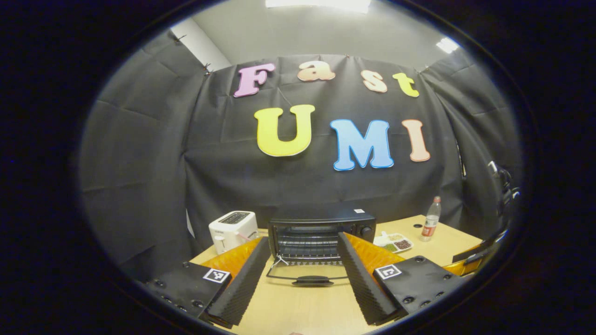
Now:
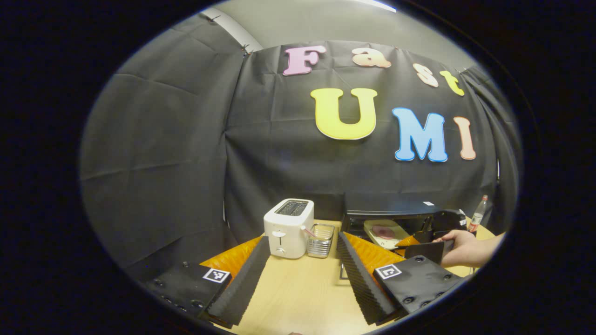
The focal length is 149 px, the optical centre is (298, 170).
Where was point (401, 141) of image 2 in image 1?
[340, 152]
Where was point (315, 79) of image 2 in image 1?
[261, 99]
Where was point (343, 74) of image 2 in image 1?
[286, 92]
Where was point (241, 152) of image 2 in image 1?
[198, 171]
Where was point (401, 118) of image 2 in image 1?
[339, 130]
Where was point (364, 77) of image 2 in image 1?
[306, 93]
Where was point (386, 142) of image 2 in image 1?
[325, 154]
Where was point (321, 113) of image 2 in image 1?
[262, 133]
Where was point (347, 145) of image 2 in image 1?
[287, 160]
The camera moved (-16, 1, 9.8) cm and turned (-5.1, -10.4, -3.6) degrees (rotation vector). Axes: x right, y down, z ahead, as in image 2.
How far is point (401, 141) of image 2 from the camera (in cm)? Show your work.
In image 1: (340, 152)
Lens distortion: too large to triangulate
Estimated depth ≈ 62.7 cm
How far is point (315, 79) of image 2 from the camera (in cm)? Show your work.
In image 1: (261, 99)
Lens distortion: too large to triangulate
Estimated depth ≈ 71.8 cm
